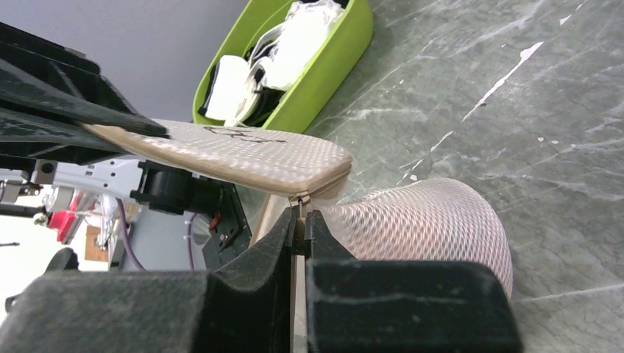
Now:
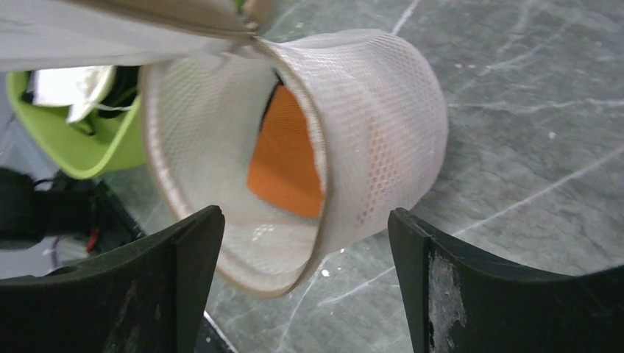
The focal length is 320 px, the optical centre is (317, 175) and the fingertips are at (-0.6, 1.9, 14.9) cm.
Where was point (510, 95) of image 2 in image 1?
[591, 177]
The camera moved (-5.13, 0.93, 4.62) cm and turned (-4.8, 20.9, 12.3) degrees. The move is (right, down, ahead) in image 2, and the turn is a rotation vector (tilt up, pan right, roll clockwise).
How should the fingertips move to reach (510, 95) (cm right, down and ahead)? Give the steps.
In image 1: (591, 177)
Lens distortion: small
Corrected for the turn = (591, 177) rotated by (4.8, -20.9, -12.3) degrees = (426, 116)
Shift in x = 426 - 510 = -84 px
Pixels from centre = 426 - 317 = 109 px
Depth = (focal length · move right - pixels from centre · move ahead) / shift = (320 · (-5.13) - 109 · 4.62) / (-84) = (-1641.6 - 503.58) / (-84) = -2145.18 / (-84) = 25.5 cm
Right of the camera = (x - centre x) · depth / focal length = (510 - 317) · 25.5 / 320 = 15.4 cm
Down from the camera = (y - centre y) · depth / focal length = (95 - 175) · 25.5 / 320 = -6.4 cm
From the fingertips = (right, down, depth) - fingertips = (15.4, -6.4, 25.5) - (-0.6, 1.9, 14.9) = (16.0, -8.3, 10.6) cm
Between the fingers? no
